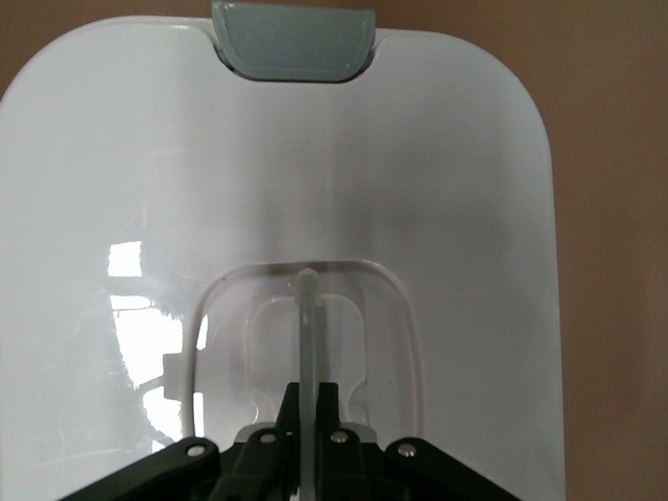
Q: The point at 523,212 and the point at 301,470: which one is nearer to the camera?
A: point at 301,470
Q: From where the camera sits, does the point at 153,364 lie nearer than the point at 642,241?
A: yes
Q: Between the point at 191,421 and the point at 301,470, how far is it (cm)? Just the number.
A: 10.2
